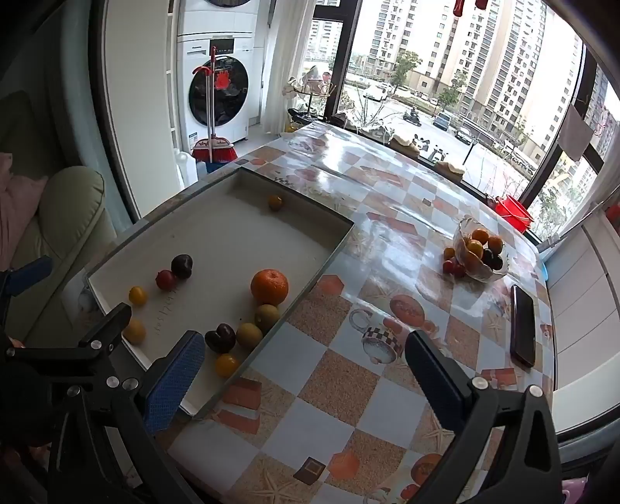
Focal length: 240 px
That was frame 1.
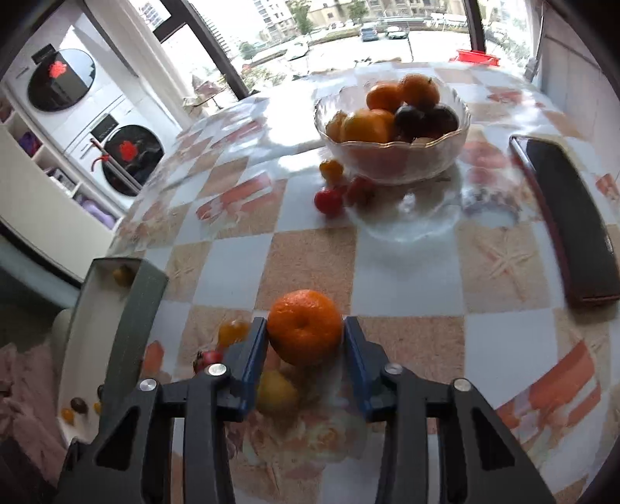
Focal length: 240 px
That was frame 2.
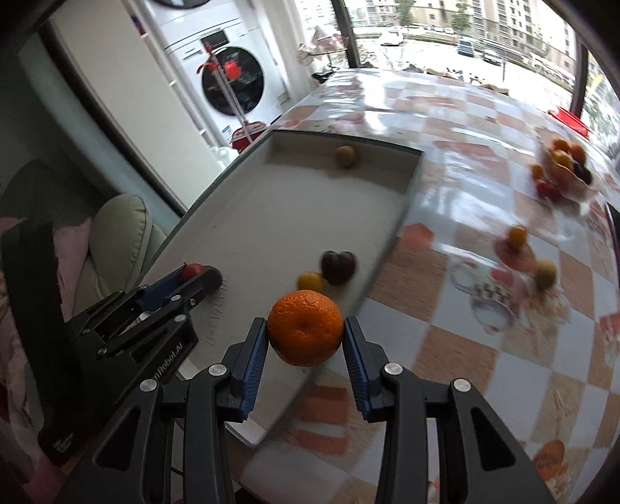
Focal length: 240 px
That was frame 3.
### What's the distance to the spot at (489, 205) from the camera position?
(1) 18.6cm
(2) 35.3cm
1

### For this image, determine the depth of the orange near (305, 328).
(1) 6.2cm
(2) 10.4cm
2

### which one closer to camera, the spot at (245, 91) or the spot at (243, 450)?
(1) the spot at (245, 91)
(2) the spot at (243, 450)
2

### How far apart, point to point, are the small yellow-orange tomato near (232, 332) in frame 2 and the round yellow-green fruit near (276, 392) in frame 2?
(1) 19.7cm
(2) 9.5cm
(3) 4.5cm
3

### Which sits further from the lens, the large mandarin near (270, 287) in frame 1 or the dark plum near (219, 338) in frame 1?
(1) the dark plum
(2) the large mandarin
2

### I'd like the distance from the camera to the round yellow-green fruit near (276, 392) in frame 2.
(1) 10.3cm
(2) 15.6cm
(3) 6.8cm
1

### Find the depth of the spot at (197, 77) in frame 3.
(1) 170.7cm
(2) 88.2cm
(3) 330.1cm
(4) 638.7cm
2

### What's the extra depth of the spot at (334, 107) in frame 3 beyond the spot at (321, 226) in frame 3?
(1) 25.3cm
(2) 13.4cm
2

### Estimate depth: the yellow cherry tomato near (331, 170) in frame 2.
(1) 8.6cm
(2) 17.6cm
2

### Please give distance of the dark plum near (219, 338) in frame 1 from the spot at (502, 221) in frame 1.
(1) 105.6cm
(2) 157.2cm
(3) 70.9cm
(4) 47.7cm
3

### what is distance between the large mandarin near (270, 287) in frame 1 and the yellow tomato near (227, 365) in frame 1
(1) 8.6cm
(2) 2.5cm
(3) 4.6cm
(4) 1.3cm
1

